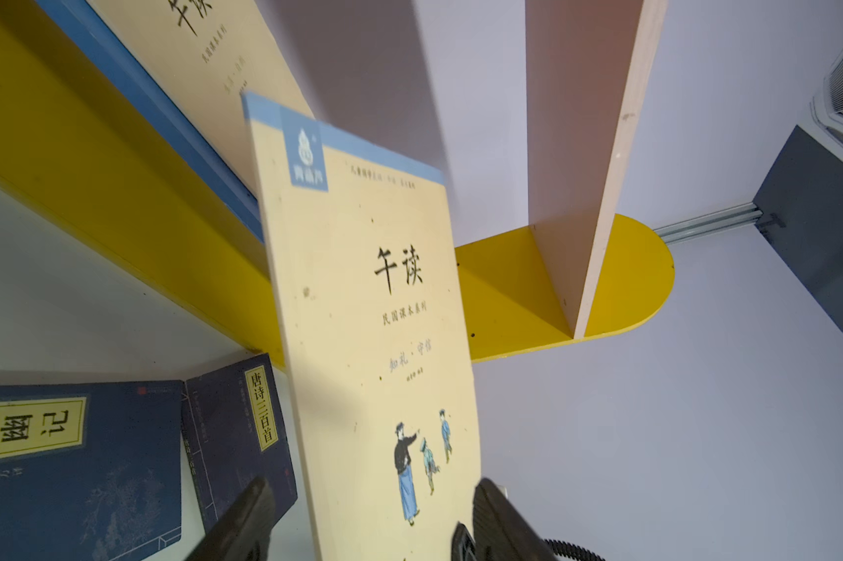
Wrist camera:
[request] Does shifting the navy book @ (233, 422) leftward increase its distance from the gripper? (Y/N)
[reply] Y.
[request] Vertically in the image, from the navy book @ (233, 422) to the cream book @ (355, 208): up or down?
[reply] Up.
[request] Does the distance from the fingertips to the cover @ (42, 471), in a straight line, come to more than 10 centimetres? (Y/N)
[reply] Y.
[request] Does pushing the gripper 37 centimetres ahead make its fingertips overshoot the navy book @ (233, 422)? (Y/N)
[reply] Y.
[request] To get the cream book @ (355, 208) over to the navy book @ (233, 422), would it have to move closer to the camera or farther from the camera?
[reply] Farther.
[request] In the wrist camera image, does the cream book @ (355, 208) need to be moved right or left to be at the cover @ (42, 471)?
[reply] Left.
